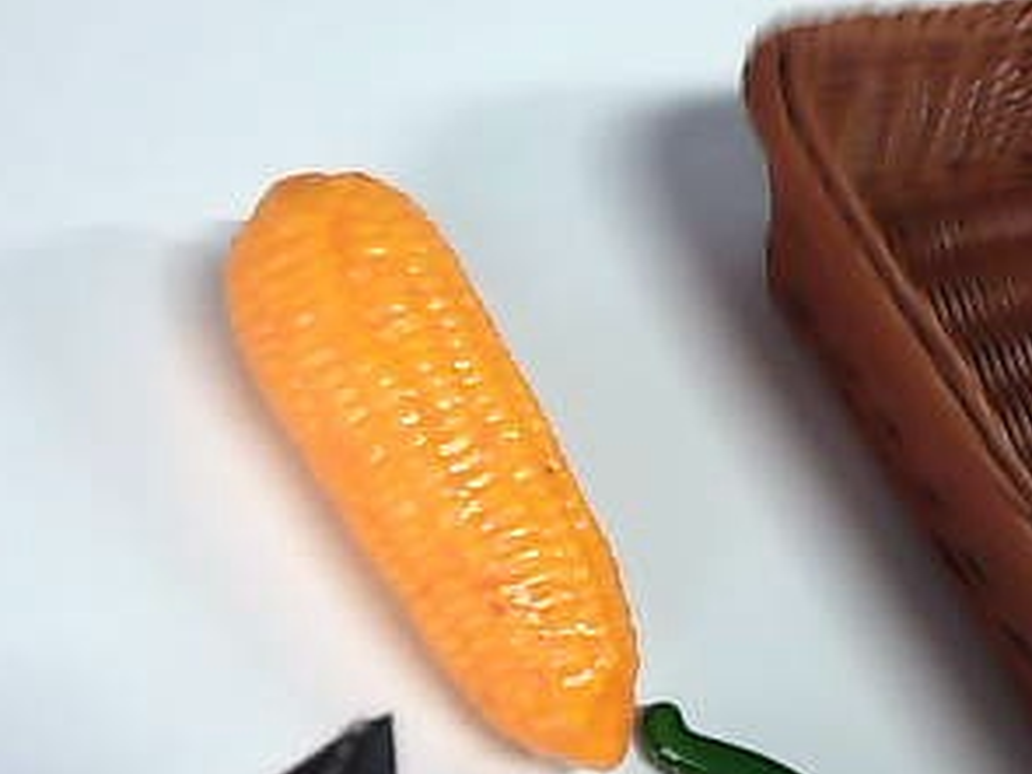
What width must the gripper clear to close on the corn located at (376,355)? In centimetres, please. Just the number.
4.3

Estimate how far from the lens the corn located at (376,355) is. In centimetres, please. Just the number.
30.7

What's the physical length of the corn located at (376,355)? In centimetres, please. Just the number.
13.5

